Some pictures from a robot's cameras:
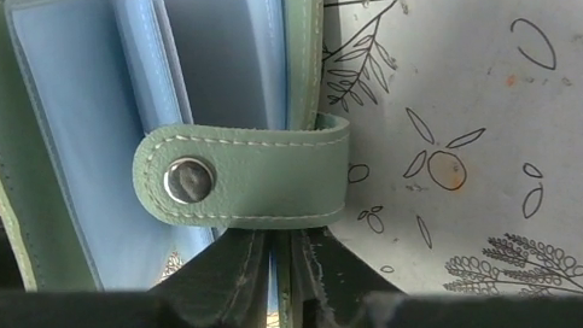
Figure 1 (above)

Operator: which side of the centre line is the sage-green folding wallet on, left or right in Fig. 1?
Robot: Left
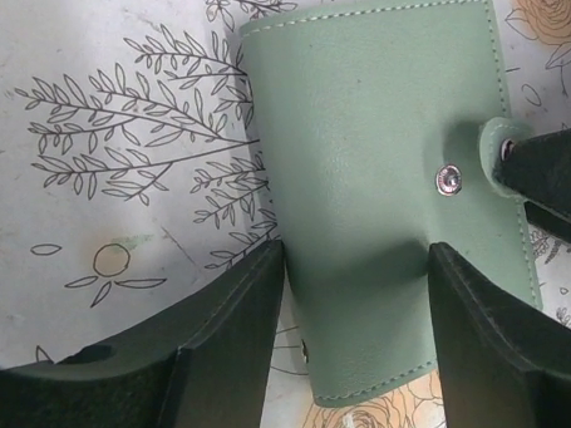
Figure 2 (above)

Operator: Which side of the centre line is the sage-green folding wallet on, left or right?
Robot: Right
